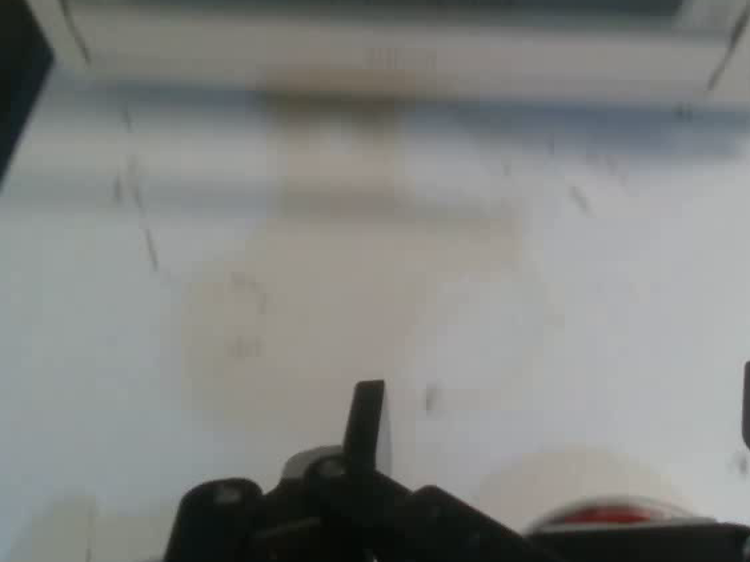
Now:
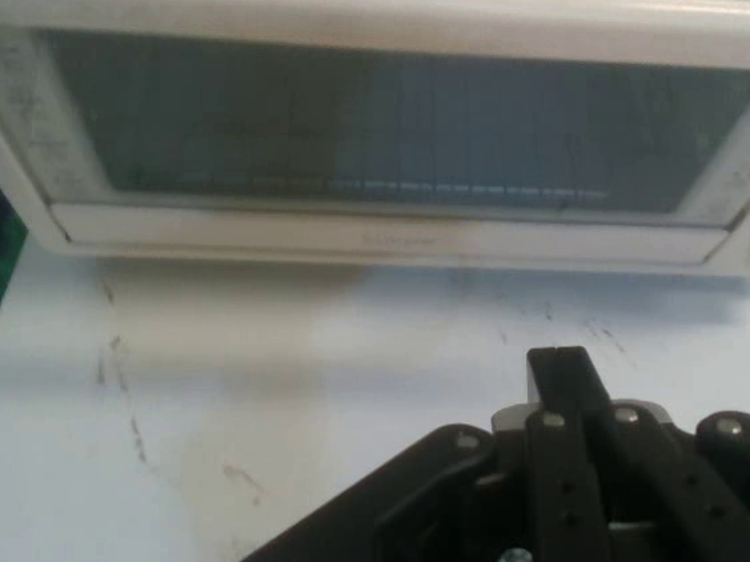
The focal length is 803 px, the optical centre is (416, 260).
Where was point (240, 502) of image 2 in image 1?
[248, 304]
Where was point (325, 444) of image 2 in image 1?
[331, 256]
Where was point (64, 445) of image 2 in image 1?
[82, 250]
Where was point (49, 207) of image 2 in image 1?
[66, 8]
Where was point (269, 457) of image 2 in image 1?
[277, 266]
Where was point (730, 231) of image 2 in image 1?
[734, 39]
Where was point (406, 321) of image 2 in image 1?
[413, 152]
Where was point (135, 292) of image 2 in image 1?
[151, 120]
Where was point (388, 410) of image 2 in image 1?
[393, 229]
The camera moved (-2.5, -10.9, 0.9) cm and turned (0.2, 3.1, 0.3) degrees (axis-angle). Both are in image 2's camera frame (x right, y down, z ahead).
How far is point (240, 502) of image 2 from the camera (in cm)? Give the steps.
Same point in image 1: (248, 304)
Lens distortion: small
Corrected for the turn = (248, 304) rotated by (-0.2, -3.1, -0.3) degrees = (202, 308)
Shift in y = 308 - 502 = -194 px
Pixels from centre = 308 - 260 = 48 px
Depth = (focal length * move down - pixels from centre * move ahead) / shift = (803 * (-10.9) - 48 * 0.9) / (-194) = (-8752.7 - 43.2) / (-194) = -8795.9 / (-194) = 45.3 cm
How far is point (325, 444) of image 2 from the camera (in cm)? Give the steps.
Same point in image 1: (331, 256)
Lens distortion: small
Corrected for the turn = (331, 256) rotated by (-0.2, -3.1, -0.3) degrees = (287, 259)
Shift in y = 259 - 444 = -185 px
Pixels from centre = 259 - 260 = -1 px
Depth = (focal length * move down - pixels from centre * move ahead) / shift = (803 * (-10.9) - (-1) * 0.9) / (-185) = (-8752.7 - (-0.9)) / (-185) = -8751.8 / (-185) = 47.3 cm
